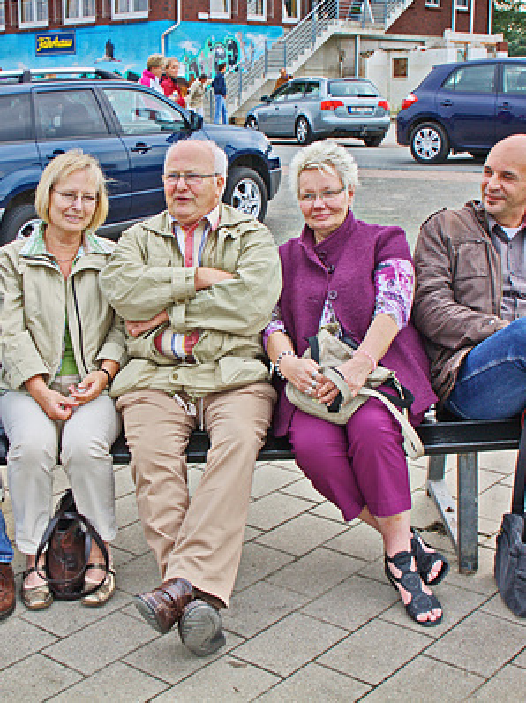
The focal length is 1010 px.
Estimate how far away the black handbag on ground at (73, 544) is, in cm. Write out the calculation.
Edge pixels: (66, 489), (73, 600)
Real size ≈ 39.2 cm
Apparent size = √((73 - 66)² + (600 - 489)²) = 111 px
Depth = focal length × real size / apparent size = 1010 × 39.2 / 111 = 356.7 cm
